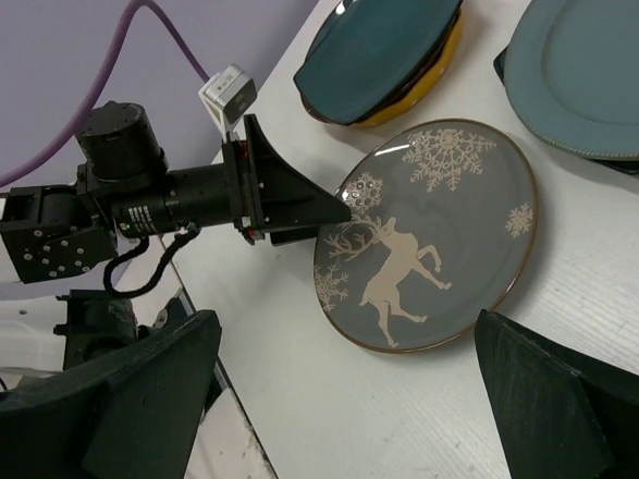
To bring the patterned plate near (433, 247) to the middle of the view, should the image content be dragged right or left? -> left
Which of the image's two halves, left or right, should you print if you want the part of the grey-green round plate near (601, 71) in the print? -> right
